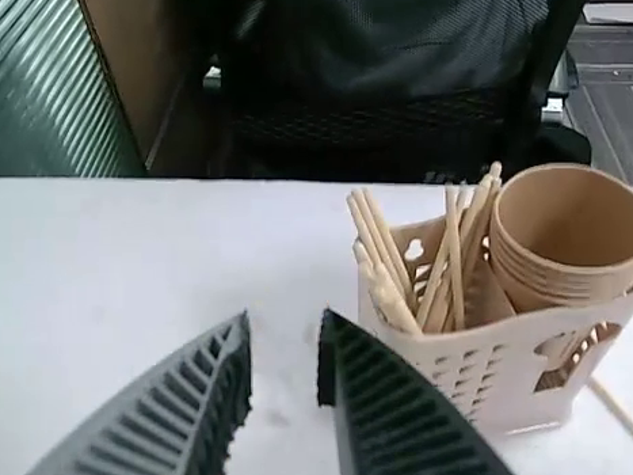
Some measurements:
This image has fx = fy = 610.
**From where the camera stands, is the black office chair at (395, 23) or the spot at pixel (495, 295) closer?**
the spot at pixel (495, 295)

